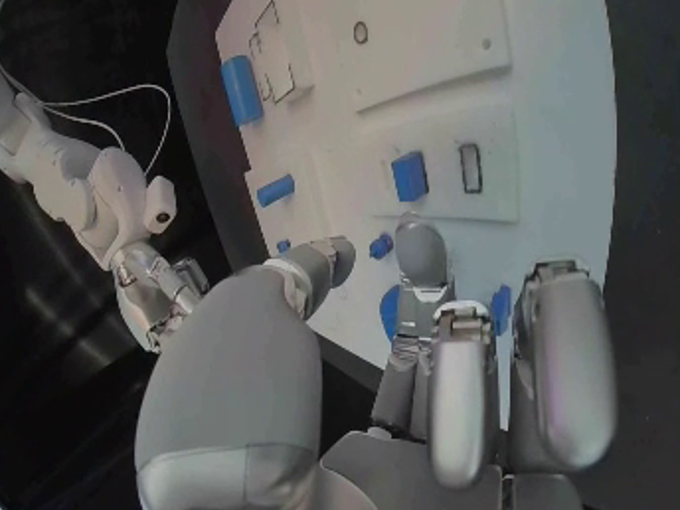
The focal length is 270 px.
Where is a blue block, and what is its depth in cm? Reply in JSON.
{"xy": [238, 74], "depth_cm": 23.8}
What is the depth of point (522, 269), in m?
0.15
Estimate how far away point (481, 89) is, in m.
0.12
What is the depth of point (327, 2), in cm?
15.3
